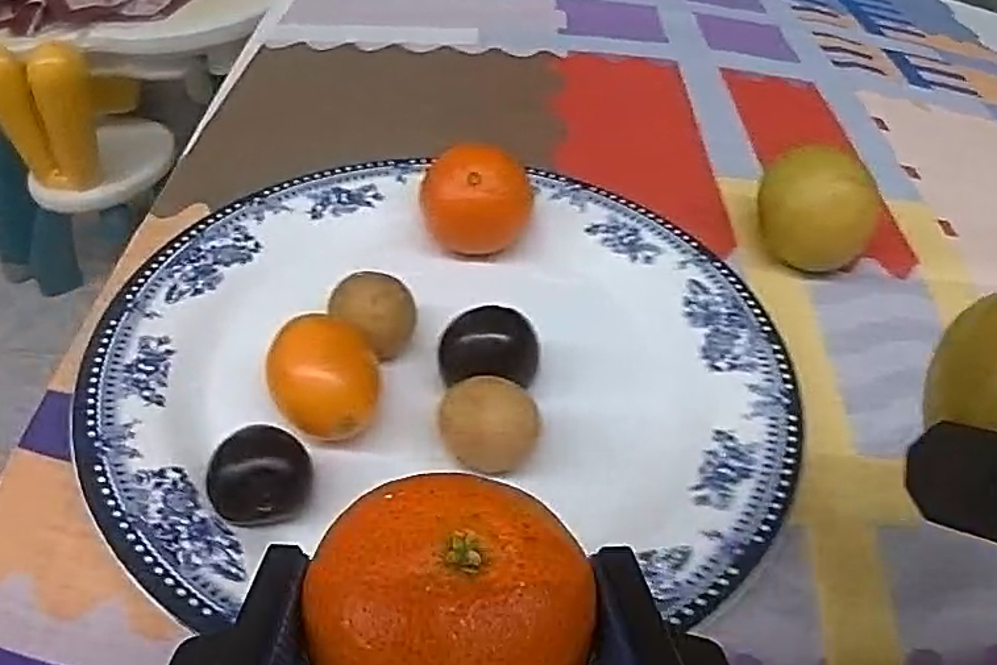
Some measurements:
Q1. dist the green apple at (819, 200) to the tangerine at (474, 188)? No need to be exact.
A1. Roughly 5 inches.

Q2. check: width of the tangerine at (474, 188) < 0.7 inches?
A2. no

